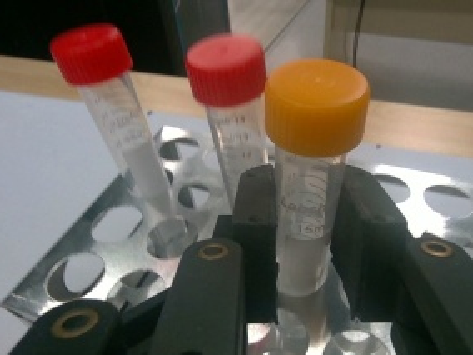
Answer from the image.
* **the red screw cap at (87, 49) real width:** 2.0 centimeters.
